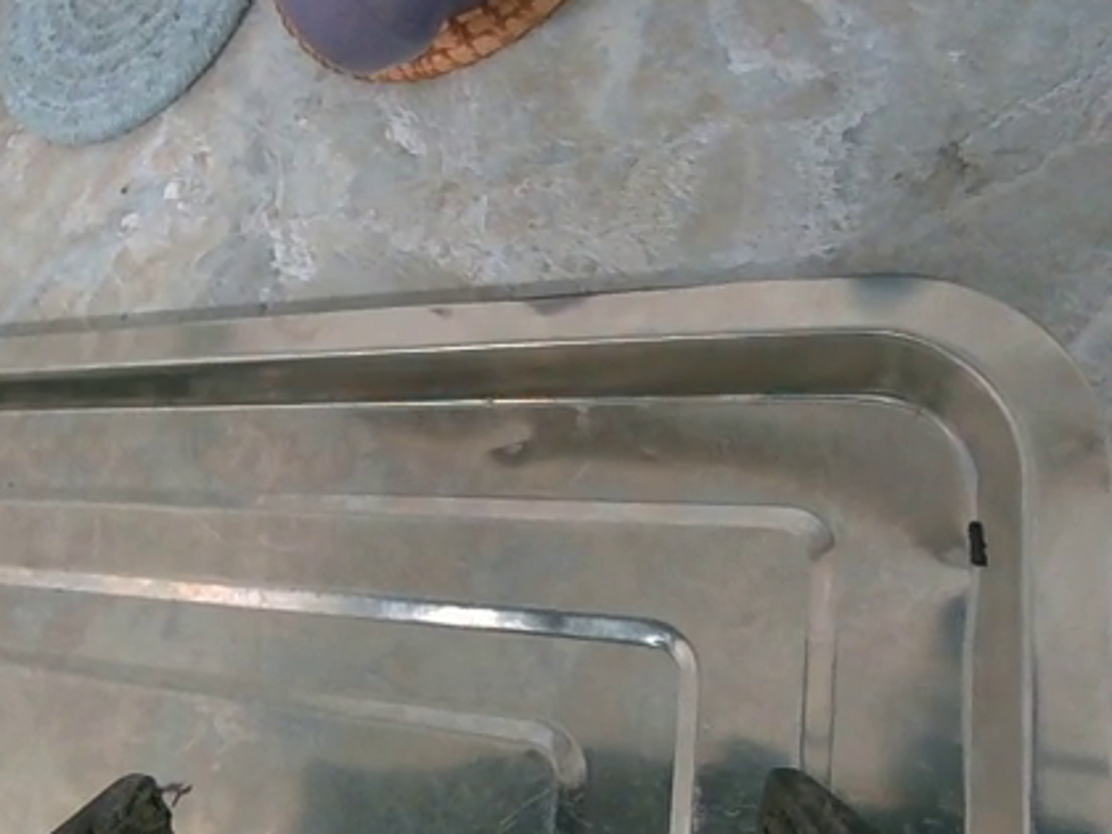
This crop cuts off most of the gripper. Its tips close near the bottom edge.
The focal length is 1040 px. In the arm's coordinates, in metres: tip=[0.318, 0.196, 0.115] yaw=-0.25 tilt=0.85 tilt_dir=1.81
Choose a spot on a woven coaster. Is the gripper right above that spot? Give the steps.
Woven coaster: pixel (509, 1)
Going straight down, the gripper lands at: (732, 786)
Offset right in the picture ≈ -0.036 m
Offset up in the picture ≈ 0.173 m
Picture right, in the arm's axes = (cos(yaw), sin(yaw)) = (cos(-0.25), sin(-0.25)) = (0.969, -0.247)
Picture up, in the arm's axes = (-sin(yaw), cos(yaw)) = (0.247, 0.969)
Move = offset right × picture right + offset up × picture up = -0.036 × (0.969, -0.247) + 0.173 × (0.247, 0.969) = (0.008, 0.177) m
Target = tip + move = (0.318, 0.196) + (0.008, 0.177) = (0.326, 0.373) m
Distance to move = √(0.008² + 0.177²) = 0.177 m
Lined up (within 0.02 m)? 0.177 ≥ 0.02, so no
